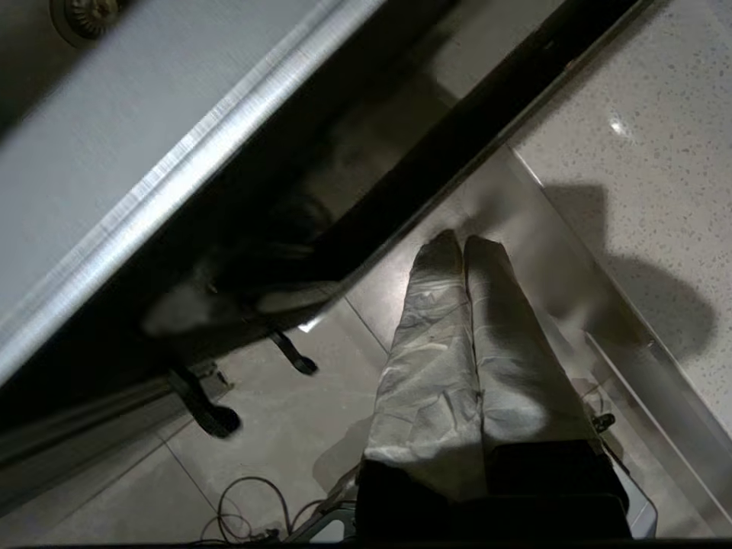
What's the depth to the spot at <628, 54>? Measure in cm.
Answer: 33.7cm.
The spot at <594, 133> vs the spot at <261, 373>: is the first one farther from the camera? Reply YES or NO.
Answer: NO.
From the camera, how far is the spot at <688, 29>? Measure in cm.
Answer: 33.0cm.
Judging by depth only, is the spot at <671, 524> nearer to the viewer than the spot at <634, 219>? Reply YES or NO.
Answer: NO.
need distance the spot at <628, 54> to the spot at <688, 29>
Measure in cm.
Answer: 4.4cm.
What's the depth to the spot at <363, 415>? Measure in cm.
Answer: 118.7cm.
